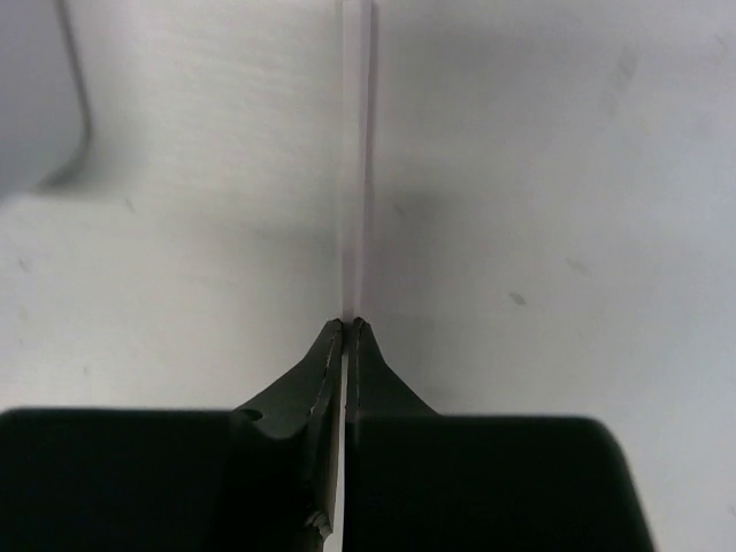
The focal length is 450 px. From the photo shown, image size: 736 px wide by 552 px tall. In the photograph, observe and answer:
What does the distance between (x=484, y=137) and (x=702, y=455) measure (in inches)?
7.03

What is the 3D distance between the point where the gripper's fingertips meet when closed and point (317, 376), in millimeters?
53

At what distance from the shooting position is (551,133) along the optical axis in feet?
0.406

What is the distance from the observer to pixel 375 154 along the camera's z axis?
0.128 m

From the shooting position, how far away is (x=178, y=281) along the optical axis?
154 mm

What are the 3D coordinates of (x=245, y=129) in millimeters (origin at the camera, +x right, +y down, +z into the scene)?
(-34, -43, 126)

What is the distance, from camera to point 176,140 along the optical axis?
128 mm

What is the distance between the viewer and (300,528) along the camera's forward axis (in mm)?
64

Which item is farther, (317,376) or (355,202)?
(355,202)

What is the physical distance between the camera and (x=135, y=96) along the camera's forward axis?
0.121 meters

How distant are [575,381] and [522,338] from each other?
0.105 ft

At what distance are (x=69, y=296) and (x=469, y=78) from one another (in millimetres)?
152

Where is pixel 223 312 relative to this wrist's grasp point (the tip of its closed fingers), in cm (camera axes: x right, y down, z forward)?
(-4.6, -0.6, 1.2)

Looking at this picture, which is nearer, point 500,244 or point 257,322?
point 500,244

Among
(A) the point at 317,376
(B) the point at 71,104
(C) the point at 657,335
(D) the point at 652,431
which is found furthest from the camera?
(D) the point at 652,431

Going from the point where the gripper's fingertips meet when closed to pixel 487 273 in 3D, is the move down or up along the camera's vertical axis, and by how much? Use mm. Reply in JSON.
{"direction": "up", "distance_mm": 20}

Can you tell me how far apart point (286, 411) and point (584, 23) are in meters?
0.113

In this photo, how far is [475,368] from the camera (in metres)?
0.172

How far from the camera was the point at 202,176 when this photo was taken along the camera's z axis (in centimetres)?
13.4

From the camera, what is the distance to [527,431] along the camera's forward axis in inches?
1.30

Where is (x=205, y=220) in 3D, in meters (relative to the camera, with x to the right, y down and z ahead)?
(-0.051, -0.020, 0.141)

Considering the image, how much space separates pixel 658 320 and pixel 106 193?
18.8 centimetres

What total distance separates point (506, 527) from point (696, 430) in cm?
21.0

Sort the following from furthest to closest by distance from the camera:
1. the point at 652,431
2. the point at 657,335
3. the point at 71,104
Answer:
the point at 652,431 → the point at 657,335 → the point at 71,104

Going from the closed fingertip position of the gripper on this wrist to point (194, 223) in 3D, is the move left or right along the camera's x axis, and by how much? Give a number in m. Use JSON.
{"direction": "left", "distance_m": 0.049}

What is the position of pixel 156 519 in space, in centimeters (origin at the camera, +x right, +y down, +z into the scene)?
(-1.4, 1.5, 2.9)

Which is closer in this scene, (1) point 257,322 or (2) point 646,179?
(2) point 646,179
